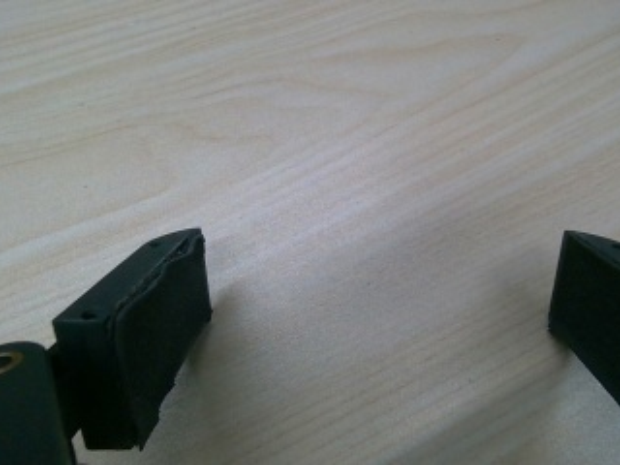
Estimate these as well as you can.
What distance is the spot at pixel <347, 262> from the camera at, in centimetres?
~11.0cm

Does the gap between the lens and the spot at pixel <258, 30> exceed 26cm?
No

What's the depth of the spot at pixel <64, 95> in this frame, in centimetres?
~14.5cm

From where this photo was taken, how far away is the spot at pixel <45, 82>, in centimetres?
~14.9cm

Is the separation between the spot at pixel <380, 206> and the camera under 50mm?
No

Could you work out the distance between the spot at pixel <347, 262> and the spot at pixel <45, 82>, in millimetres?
~121mm

